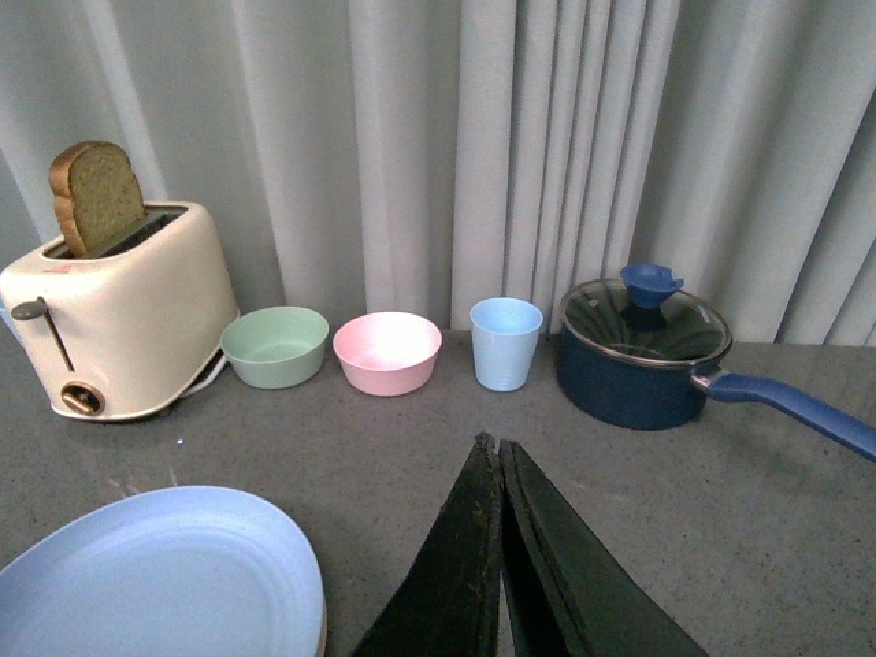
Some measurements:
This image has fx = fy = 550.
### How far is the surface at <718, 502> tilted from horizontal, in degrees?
0 deg.

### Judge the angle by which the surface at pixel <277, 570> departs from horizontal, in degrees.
32 deg.

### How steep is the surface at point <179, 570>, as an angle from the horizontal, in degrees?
6 deg.

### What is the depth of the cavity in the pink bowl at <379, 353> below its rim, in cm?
4 cm.

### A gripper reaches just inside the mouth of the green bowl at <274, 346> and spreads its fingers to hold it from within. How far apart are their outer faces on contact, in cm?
11 cm.

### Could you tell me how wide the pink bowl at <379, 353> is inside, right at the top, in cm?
11 cm.

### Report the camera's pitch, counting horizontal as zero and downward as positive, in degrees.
31 deg.

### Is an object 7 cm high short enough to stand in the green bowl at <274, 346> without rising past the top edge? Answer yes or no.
No.

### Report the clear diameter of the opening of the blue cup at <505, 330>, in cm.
7 cm.

